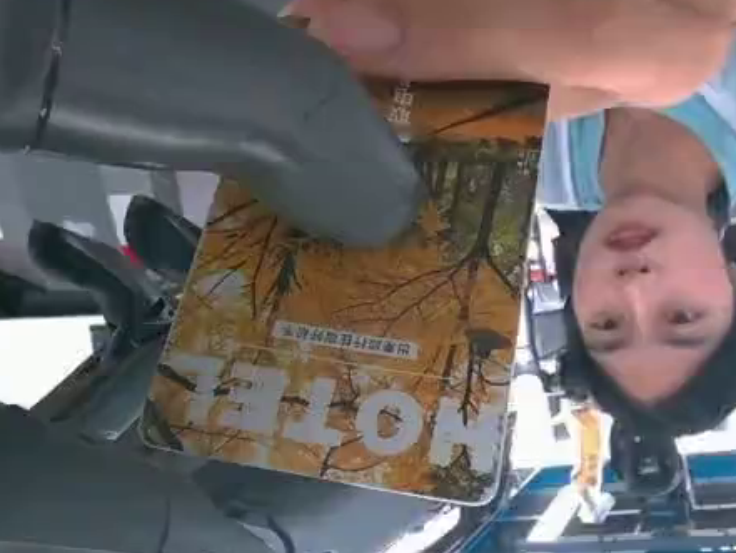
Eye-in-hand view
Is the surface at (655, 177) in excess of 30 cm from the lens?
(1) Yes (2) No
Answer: (1)
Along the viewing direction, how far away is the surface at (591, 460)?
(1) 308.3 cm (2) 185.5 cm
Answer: (2)
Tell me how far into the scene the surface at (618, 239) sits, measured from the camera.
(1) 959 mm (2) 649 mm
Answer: (2)
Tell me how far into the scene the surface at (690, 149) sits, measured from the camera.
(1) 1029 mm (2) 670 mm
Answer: (2)
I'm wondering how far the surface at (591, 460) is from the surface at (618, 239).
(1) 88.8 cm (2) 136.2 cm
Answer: (2)
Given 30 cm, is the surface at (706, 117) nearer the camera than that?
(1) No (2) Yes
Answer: (1)
